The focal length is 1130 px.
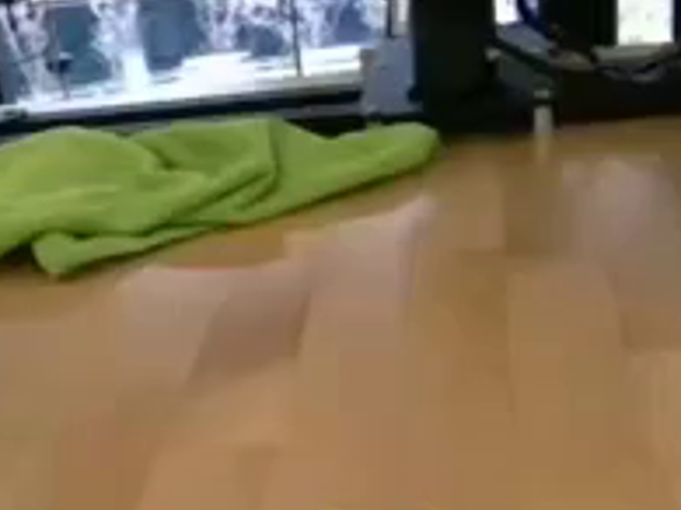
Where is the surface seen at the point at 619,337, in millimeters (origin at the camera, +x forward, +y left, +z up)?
(485, -118, -36)

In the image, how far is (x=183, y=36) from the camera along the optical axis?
3.55 m

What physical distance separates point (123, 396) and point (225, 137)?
253 mm

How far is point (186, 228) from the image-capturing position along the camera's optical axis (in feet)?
2.12

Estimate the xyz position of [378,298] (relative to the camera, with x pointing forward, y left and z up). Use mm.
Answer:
(544, -18, -22)

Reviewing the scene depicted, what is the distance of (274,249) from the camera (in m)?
0.61

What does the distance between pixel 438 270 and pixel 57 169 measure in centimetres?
25.4

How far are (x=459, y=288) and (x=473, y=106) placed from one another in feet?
0.76

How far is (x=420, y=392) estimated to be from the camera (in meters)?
0.46

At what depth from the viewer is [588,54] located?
785 mm

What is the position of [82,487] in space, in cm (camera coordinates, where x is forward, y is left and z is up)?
(42.2, 9.9, -8.9)

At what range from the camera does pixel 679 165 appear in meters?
0.66

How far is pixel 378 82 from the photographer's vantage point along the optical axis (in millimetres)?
800

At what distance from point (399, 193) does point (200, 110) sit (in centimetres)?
22.3

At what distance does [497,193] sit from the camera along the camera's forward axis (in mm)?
651

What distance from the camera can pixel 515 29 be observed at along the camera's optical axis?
2.719 feet

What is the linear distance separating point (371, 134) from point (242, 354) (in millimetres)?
241
